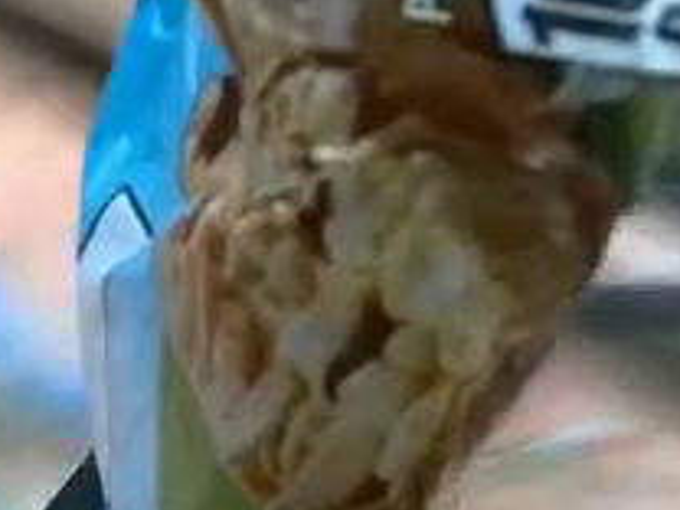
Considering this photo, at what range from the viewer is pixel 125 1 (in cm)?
76.3

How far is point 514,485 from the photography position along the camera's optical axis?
0.600 meters

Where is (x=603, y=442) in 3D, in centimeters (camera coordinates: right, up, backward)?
(14.5, -10.9, -66.4)

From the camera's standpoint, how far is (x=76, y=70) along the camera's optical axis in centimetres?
66.1

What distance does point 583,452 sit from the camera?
0.648 meters

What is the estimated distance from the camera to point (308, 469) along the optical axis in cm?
6.1

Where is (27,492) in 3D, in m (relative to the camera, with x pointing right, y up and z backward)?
(-0.135, -0.104, -0.445)

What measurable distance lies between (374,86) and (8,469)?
1.404ft

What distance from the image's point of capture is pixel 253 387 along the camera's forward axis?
0.060 m

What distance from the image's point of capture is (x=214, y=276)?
0.060 metres

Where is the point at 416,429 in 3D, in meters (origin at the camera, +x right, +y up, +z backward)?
(0.004, -0.010, -0.061)

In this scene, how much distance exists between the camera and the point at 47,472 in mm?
458

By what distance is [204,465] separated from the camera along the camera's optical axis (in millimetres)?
62
